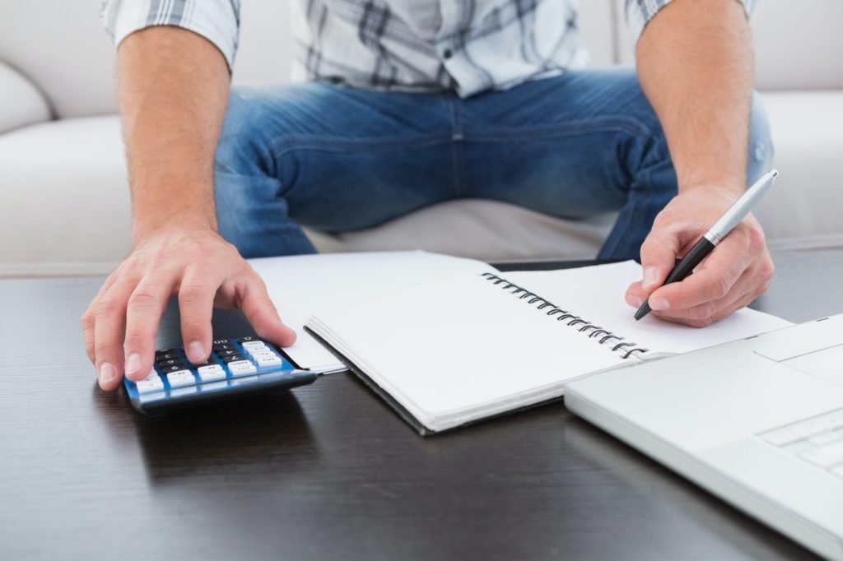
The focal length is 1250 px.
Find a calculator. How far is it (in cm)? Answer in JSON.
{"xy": [214, 376], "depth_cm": 68.1}
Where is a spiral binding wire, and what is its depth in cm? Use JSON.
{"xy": [570, 318], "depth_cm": 75.6}
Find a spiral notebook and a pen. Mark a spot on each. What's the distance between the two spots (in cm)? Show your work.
Spiral notebook: at (505, 339), depth ≈ 73.0 cm
Pen: at (714, 234), depth ≈ 74.0 cm
Gap across the image ≈ 13.9 cm
Depth gap = 74.0 - 73.0 = 1.0 cm
Distance = √(gap across the image² + depth gap²) = √(13.9² + 1.0²) = 13.9 cm
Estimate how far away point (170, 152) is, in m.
0.92
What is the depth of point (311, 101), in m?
1.23
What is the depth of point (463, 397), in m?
0.66
